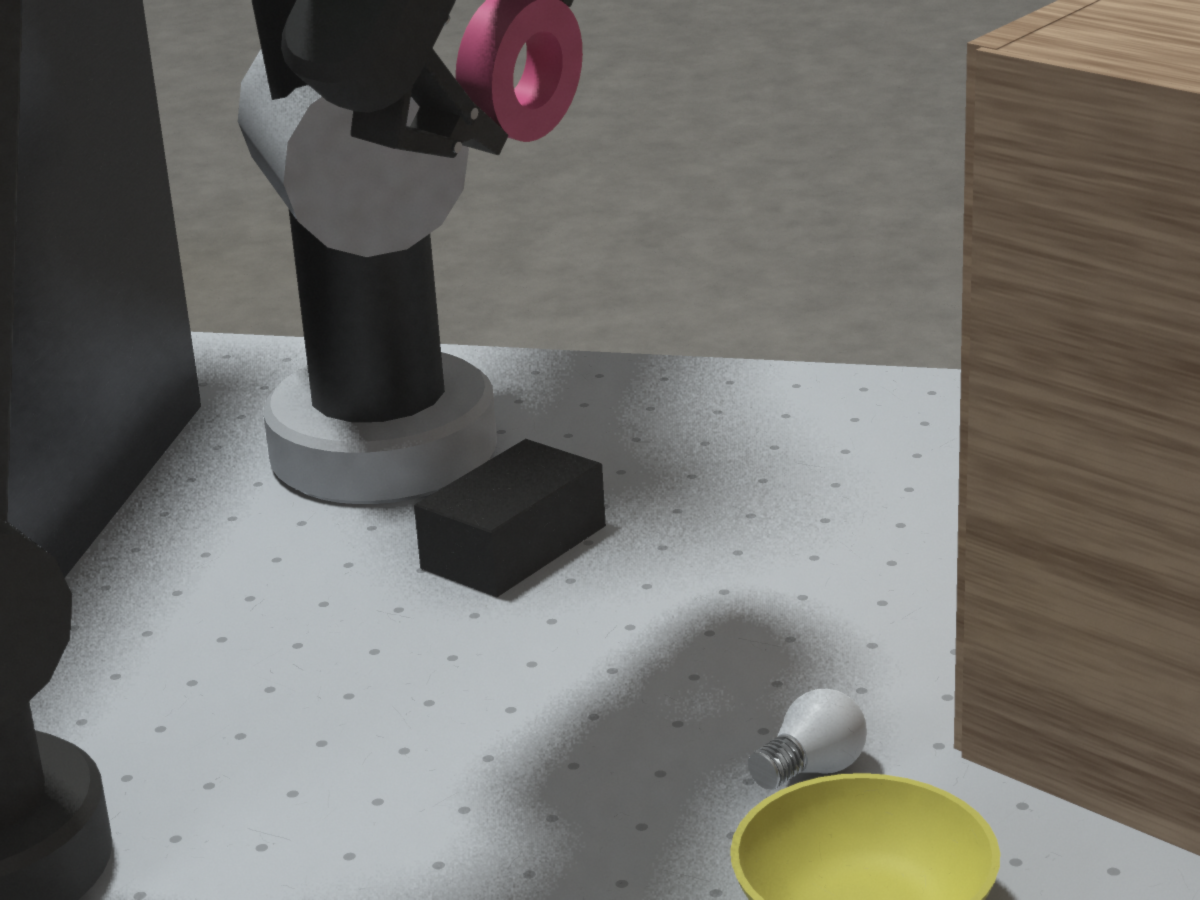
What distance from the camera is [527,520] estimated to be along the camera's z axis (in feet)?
3.582

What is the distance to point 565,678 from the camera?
1026mm

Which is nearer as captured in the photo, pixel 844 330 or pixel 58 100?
pixel 58 100

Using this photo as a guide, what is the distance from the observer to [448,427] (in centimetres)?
117.3

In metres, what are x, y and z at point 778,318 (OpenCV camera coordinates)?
(0.239, -0.176, 3.167)

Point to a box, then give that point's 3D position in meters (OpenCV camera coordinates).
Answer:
(510,516), at (-0.041, 0.030, 1.084)

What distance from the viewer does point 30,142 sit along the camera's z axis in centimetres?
106.9

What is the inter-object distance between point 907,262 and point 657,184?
0.491 metres

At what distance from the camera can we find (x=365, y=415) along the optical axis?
1178 millimetres

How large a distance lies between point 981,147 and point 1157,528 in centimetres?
15.0

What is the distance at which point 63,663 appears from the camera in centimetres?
105.8

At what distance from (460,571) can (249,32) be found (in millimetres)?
3508

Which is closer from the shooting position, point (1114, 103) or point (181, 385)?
point (1114, 103)

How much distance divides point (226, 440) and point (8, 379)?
1.351ft

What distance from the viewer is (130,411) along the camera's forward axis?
46.99 inches

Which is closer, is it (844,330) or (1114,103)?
(1114,103)

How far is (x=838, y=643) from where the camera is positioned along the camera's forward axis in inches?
40.91

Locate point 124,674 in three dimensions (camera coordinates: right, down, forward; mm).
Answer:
(-210, 99, 1047)
